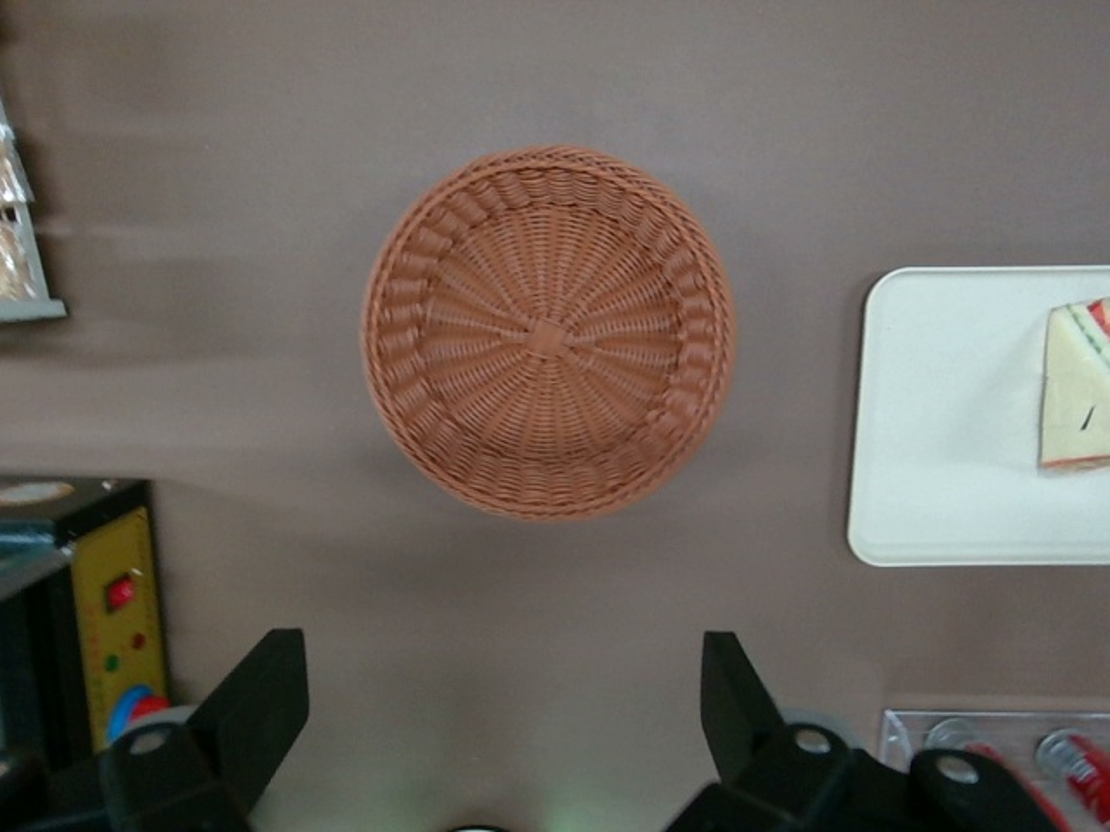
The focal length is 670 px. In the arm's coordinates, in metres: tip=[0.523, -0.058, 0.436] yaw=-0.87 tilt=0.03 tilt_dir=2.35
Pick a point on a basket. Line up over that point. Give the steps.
Basket: at (548, 311)
Spot straight below the gripper: (555, 404)
Offset right in the picture ≈ -0.005 m
Offset up in the picture ≈ 0.078 m
Picture right, in the arm's axes = (cos(yaw), sin(yaw)) = (cos(-0.87), sin(-0.87)) = (0.645, -0.764)
Picture up, in the arm's axes = (-sin(yaw), cos(yaw)) = (0.764, 0.645)
Move = offset right * picture right + offset up * picture up = -0.005 * (0.645, -0.764) + 0.078 * (0.764, 0.645) = (0.056, 0.054) m
Goal = tip + move = (0.523, -0.058) + (0.056, 0.054) = (0.579, -0.004) m
Distance to move = sqrt(0.056^2 + 0.054^2) = 0.078 m
Lined up before moving (within 0.02 m)? 0.078 >= 0.02, so no
